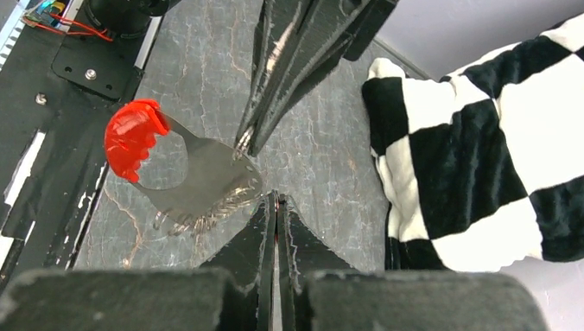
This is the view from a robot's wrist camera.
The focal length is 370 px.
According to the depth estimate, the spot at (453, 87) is 58.9 centimeters from the camera.
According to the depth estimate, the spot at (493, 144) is 51.5 centimeters from the camera.
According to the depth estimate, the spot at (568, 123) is 50.0 centimeters from the camera.
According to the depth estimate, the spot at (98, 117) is 37.7 centimeters from the camera.
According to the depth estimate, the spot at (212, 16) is 49.9 centimeters from the camera.
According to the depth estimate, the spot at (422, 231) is 54.4 centimeters from the camera.
